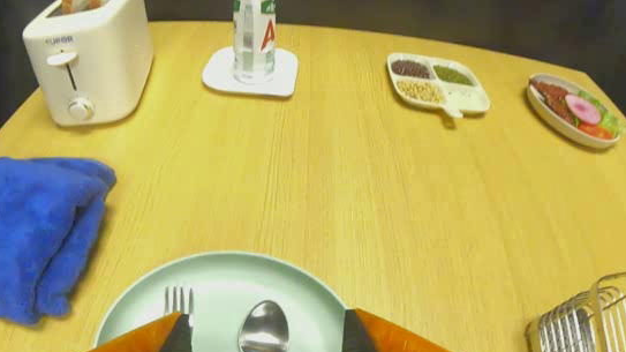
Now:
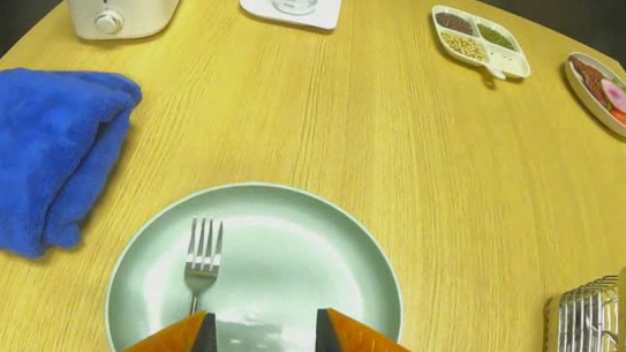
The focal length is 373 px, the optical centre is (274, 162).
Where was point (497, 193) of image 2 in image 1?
[463, 231]
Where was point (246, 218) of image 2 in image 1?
[214, 284]
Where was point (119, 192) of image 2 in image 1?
[102, 265]
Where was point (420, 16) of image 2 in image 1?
[375, 68]
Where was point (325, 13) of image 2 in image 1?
[282, 79]
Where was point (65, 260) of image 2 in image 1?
[57, 326]
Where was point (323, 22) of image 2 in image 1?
[280, 89]
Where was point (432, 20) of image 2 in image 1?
[388, 69]
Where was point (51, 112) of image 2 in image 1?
[33, 199]
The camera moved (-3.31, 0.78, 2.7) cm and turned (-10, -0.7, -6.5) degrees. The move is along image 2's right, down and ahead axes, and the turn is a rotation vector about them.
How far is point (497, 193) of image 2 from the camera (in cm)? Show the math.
In image 1: (463, 231)
Lens distortion: too large to triangulate
Depth ~ 32.7 cm
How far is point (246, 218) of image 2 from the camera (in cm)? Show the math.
In image 1: (214, 284)
Lens distortion: too large to triangulate
Depth ~ 27.3 cm
